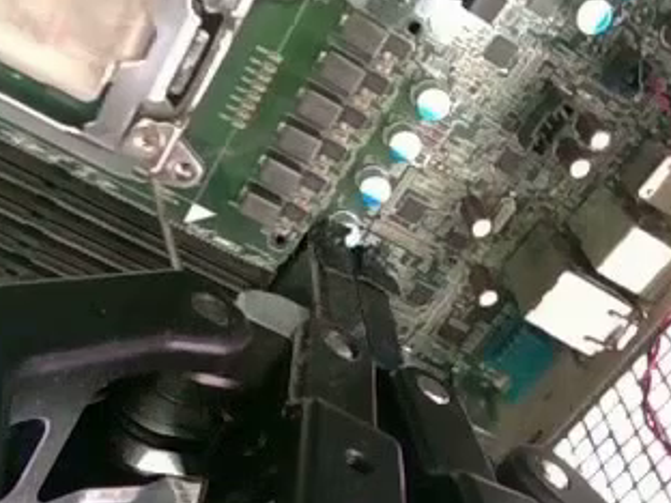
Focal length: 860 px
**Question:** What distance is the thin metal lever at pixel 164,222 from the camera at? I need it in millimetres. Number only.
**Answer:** 231

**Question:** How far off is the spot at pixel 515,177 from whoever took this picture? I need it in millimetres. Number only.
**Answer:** 232

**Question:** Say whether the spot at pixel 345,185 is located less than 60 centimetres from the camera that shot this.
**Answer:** Yes.

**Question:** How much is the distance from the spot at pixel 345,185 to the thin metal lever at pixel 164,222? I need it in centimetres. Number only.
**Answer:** 5.0

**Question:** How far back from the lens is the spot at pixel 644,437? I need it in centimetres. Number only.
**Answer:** 20.0

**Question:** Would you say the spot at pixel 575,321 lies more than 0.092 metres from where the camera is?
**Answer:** Yes.

